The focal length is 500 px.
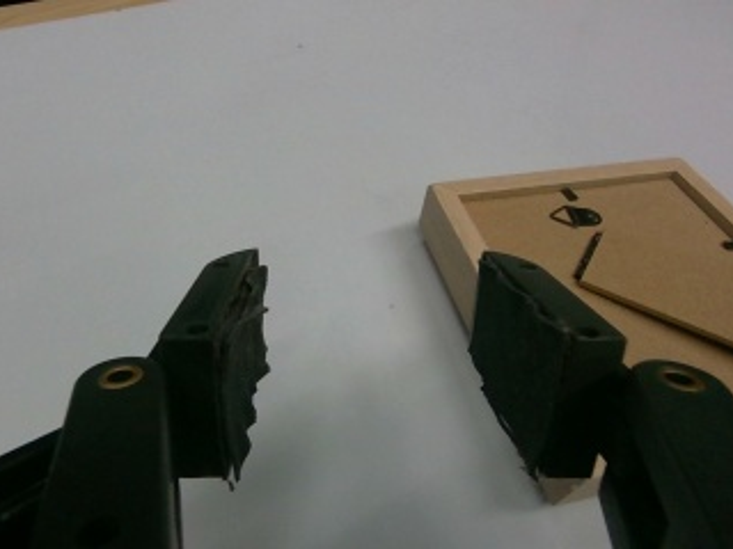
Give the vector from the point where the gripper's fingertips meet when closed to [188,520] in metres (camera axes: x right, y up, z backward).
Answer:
(-0.052, -0.065, -0.029)

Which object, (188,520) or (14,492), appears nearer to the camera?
(14,492)

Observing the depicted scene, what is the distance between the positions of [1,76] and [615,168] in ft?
1.142

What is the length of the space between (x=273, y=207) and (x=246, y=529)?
0.462 feet

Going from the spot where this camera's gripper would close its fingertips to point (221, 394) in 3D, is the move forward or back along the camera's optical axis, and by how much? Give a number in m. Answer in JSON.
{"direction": "back", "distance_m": 0.039}

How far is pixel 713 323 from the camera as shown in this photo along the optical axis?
175 mm

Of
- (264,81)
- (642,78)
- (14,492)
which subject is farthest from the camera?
(642,78)

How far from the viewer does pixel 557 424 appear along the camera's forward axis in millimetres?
80

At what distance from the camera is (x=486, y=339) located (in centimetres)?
10.2

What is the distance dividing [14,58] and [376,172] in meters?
0.251

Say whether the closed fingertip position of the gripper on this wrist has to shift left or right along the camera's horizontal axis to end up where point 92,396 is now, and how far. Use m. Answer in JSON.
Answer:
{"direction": "left", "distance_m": 0.036}

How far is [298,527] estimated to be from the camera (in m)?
0.145

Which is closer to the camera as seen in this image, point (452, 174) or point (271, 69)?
point (452, 174)

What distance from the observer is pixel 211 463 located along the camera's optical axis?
7.7cm

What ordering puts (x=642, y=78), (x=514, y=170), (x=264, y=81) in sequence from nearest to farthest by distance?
(x=514, y=170), (x=264, y=81), (x=642, y=78)

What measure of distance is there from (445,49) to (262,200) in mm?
199

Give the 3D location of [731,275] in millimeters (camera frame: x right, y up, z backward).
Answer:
(132, 0, -192)

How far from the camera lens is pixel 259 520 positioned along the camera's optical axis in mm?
145

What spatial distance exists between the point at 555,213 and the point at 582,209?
0.012m

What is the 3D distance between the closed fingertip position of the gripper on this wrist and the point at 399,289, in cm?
9.5

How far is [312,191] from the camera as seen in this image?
24.4cm

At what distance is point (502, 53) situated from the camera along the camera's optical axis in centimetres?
35.4

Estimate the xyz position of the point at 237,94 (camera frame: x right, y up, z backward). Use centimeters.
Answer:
(-7.8, 10.8, -29.3)

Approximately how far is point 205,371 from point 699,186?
23.6 cm

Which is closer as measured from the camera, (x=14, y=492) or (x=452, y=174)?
(x=14, y=492)

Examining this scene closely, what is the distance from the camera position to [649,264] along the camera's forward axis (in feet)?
0.632

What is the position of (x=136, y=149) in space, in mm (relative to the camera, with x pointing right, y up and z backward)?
(-121, 66, -252)
